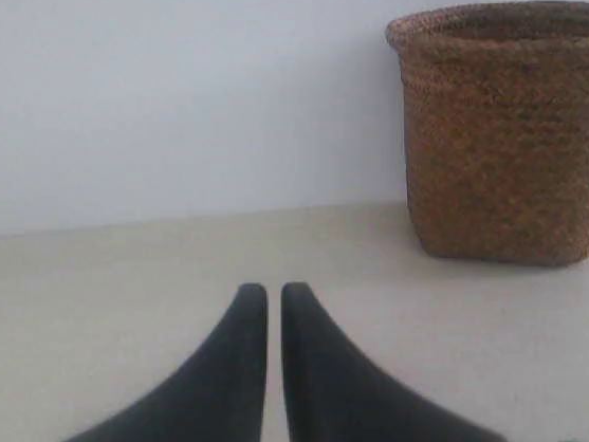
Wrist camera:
How much depth separates the basket at (511,129) from the point at (334,171)?
Answer: 21.9cm
Give me the range from the camera to the point at (81,249).
Answer: 62.0cm
Camera distance of the point at (569,31)?
Answer: 60.4cm
For this image, determine the depth of the point at (158,241).
Answer: 62.6cm
What's the camera's distance to the point at (568,51)?
Answer: 41.0cm
Tell me how far into the scene the point at (126,165) sits, measured from the camera.
Answer: 65.9cm
Checking: how far is the point at (42,344) from my camera right now?
Answer: 46.2cm
